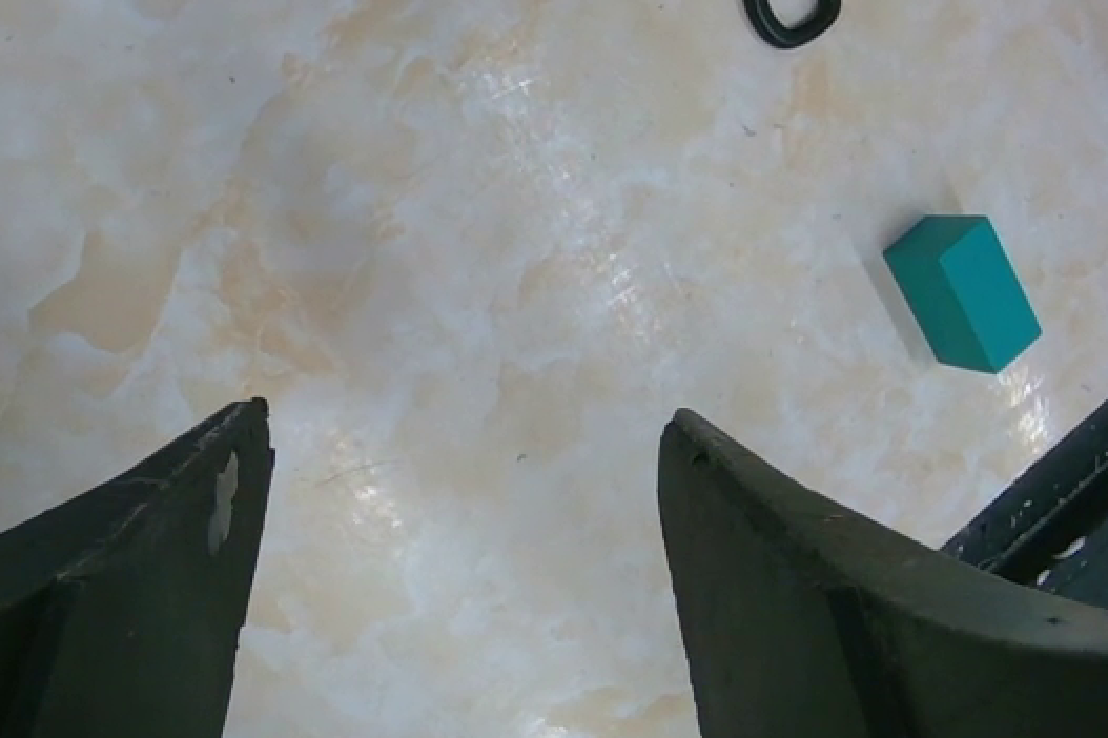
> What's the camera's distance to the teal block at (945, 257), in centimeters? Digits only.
29.7
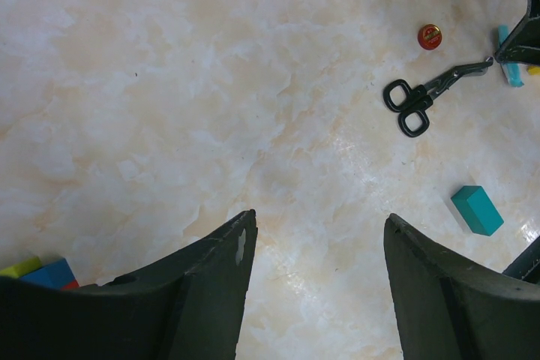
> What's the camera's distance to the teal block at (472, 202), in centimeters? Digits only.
33.6
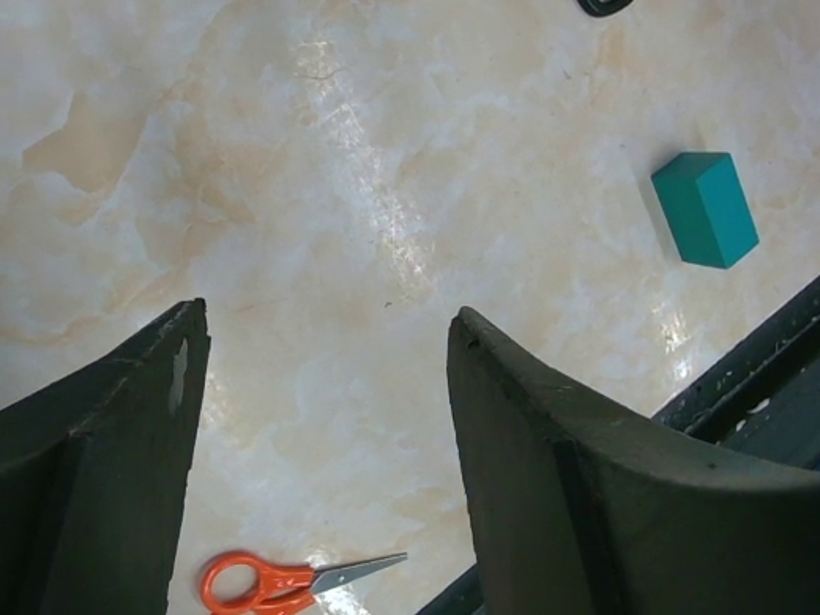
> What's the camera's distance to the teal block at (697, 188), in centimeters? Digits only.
30.5
